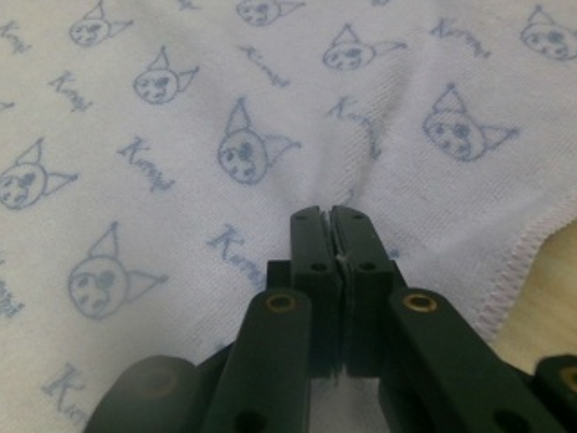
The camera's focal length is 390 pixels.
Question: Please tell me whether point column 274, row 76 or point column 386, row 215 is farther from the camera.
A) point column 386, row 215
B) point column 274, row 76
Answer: B

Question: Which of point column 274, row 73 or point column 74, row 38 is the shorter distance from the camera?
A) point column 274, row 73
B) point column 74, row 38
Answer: A

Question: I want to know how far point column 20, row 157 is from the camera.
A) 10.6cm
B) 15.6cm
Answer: B

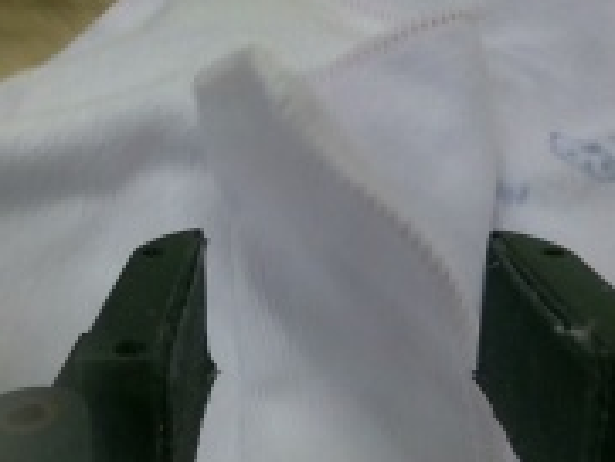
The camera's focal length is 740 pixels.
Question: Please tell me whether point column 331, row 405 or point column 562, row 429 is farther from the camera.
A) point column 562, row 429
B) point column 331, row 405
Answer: B

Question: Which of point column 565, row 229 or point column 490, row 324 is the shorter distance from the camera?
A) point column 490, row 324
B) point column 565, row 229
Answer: A

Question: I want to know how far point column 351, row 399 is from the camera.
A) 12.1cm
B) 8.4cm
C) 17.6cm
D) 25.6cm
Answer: C

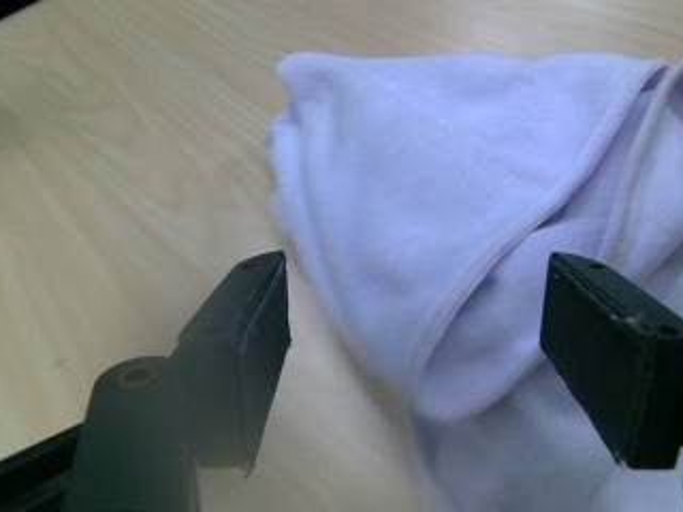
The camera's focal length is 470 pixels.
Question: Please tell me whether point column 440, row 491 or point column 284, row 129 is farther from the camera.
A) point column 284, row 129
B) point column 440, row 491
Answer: A

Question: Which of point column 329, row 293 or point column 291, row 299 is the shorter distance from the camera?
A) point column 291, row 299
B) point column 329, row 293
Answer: B

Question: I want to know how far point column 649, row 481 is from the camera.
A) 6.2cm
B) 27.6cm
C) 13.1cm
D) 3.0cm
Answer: C

